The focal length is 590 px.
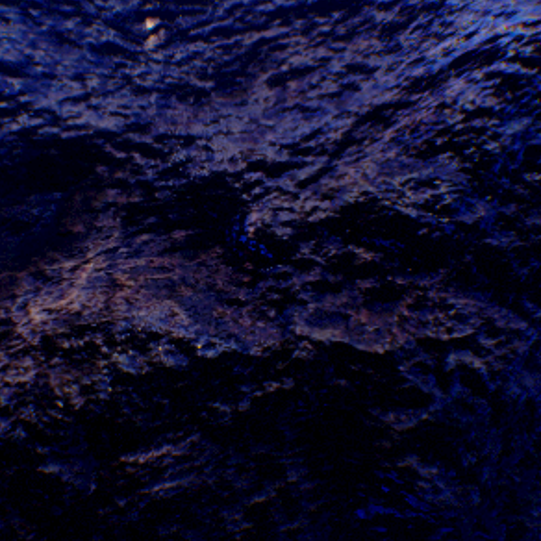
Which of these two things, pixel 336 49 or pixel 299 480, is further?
pixel 336 49

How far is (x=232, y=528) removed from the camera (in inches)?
68.5

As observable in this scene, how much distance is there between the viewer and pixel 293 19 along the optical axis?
2.39m

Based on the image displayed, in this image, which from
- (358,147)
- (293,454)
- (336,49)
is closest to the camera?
(293,454)

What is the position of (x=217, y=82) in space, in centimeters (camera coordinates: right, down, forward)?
(-22, -74, 233)

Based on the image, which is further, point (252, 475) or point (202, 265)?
point (202, 265)

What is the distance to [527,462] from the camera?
5.98 feet

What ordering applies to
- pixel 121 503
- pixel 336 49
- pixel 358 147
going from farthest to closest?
1. pixel 336 49
2. pixel 358 147
3. pixel 121 503

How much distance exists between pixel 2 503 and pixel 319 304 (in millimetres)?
1075

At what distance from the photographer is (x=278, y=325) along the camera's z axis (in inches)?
71.5

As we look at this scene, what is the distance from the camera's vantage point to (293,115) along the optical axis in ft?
7.05

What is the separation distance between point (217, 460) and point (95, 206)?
0.97m

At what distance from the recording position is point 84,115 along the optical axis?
7.19 feet

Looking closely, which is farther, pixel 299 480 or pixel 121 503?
pixel 299 480

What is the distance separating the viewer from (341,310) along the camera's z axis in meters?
1.80

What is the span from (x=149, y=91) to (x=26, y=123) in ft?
1.62

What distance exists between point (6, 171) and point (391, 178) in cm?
133

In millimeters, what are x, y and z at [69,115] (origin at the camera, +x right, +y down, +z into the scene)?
(-777, -594, 2174)

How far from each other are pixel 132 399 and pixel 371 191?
0.95m

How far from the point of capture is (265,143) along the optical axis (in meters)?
2.10

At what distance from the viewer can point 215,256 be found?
200 cm

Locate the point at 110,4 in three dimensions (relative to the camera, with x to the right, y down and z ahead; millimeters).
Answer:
(-697, -1145, 2463)

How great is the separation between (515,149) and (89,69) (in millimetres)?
1599
